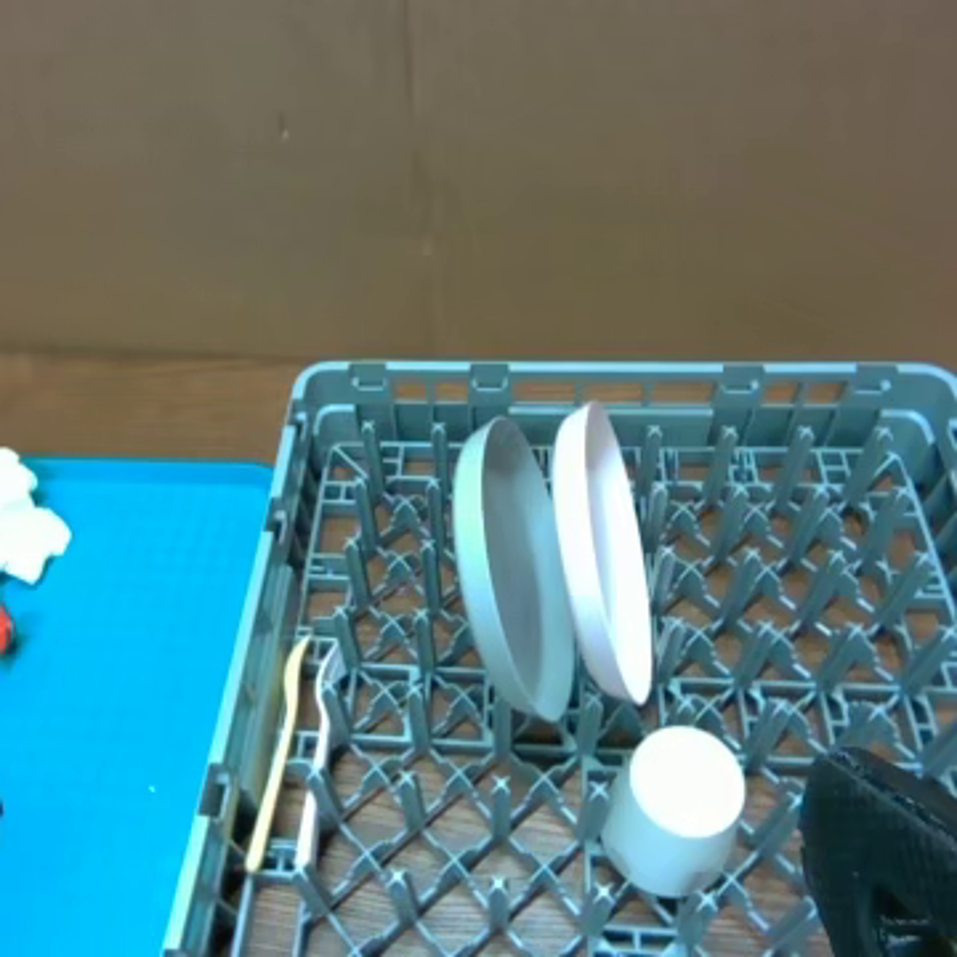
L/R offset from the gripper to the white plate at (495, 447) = Right by 5.7 cm
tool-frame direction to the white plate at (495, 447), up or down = Down
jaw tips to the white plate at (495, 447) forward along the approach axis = 40.6 cm
